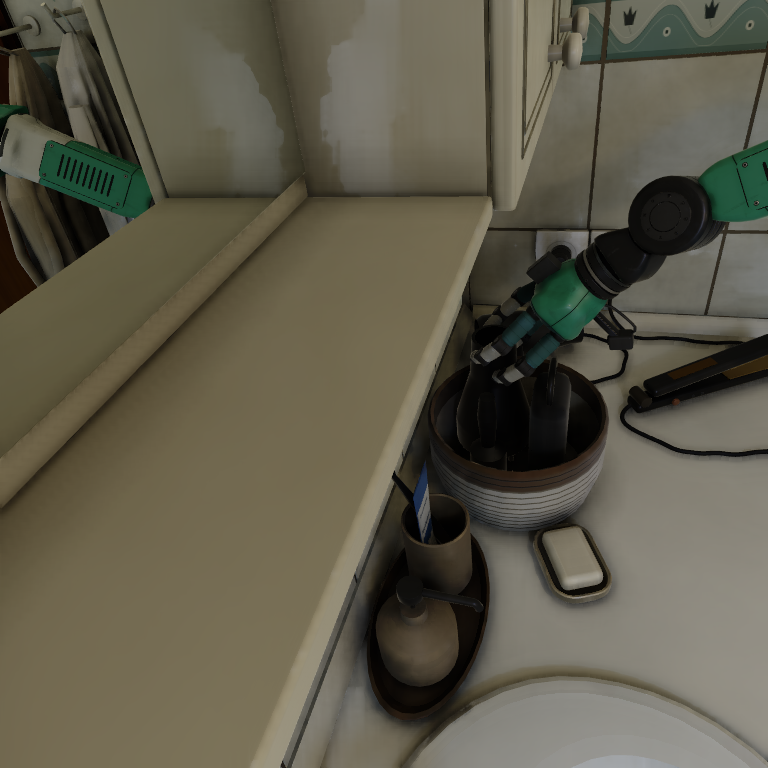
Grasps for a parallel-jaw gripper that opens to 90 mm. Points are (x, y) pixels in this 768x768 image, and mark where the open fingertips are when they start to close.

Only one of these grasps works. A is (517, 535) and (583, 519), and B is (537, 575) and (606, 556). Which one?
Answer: B

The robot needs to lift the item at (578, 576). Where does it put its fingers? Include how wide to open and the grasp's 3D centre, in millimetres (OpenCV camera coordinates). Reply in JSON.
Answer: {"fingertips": [[532, 570], [608, 555]], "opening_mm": 90, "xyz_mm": [217, 208, 702]}

